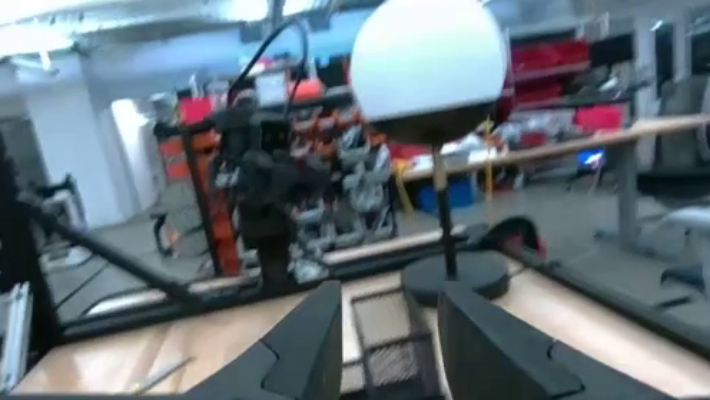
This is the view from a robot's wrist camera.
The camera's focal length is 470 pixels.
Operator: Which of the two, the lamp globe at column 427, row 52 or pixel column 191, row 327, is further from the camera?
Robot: Pixel column 191, row 327
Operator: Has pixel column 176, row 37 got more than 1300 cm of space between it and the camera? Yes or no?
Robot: No
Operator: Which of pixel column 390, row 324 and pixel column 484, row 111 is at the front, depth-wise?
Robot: Pixel column 390, row 324
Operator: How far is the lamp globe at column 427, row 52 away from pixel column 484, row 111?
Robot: Approx. 9.8 cm
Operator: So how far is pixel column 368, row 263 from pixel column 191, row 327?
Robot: Approx. 29.7 cm
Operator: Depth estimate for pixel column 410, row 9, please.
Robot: Approx. 56.7 cm
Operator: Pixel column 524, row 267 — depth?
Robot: Approx. 67.5 cm
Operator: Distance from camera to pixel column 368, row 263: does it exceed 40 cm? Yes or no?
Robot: Yes
